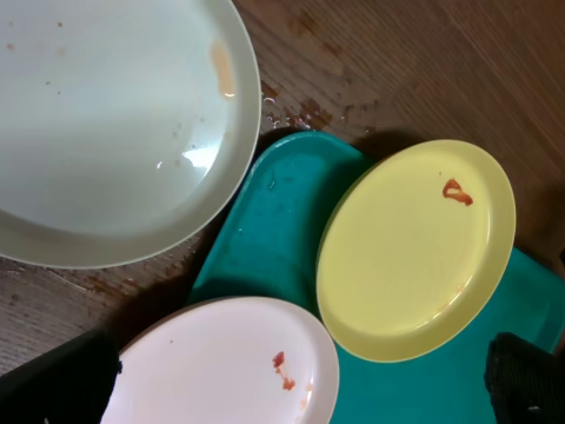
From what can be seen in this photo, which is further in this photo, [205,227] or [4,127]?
[205,227]

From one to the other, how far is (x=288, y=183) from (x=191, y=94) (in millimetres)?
84

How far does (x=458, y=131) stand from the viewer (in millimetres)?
311

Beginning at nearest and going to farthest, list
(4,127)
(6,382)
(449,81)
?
(6,382), (4,127), (449,81)

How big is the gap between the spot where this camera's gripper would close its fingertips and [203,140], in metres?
0.169

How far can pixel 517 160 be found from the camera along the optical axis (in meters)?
0.345

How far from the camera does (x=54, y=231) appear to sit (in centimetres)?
21.7

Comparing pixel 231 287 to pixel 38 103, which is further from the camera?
pixel 231 287

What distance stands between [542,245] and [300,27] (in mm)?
336

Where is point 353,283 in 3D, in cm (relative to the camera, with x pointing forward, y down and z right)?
(28.9, 5.4, 5.4)

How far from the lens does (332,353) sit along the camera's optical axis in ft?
0.952

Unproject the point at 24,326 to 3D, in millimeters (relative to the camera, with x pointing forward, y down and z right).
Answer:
(226, 66, -149)

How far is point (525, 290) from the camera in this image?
1.270 feet

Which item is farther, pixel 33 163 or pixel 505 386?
pixel 33 163

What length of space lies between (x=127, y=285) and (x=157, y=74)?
0.420ft

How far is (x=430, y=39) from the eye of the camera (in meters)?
0.281

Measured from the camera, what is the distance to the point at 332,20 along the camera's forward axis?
0.251 m

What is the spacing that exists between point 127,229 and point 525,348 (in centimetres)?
20.9

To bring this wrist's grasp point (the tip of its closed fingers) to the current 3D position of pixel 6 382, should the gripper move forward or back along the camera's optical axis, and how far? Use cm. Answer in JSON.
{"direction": "back", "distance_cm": 2.8}

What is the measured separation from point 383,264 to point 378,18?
18.0cm

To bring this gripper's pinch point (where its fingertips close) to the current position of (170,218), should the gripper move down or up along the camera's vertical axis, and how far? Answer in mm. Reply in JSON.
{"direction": "up", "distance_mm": 30}

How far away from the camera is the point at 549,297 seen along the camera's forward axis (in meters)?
0.404

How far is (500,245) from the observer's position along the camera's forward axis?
324mm

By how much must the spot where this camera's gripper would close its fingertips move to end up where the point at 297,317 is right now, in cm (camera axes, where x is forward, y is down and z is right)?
(18.0, 4.2, 0.7)

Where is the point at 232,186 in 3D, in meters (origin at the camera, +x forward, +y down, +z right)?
(0.232, -0.015, -0.030)

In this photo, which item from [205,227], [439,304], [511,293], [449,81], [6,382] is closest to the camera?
[6,382]

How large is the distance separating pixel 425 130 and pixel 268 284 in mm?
171
